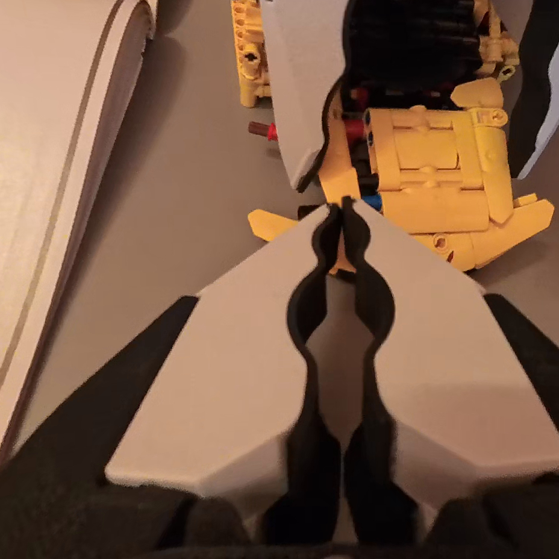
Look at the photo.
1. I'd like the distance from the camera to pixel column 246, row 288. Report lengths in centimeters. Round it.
Approximately 10 centimeters.
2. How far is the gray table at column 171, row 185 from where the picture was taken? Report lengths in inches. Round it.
8 inches.
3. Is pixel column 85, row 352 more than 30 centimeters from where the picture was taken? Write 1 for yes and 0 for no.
0
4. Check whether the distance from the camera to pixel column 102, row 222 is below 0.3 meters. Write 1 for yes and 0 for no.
1
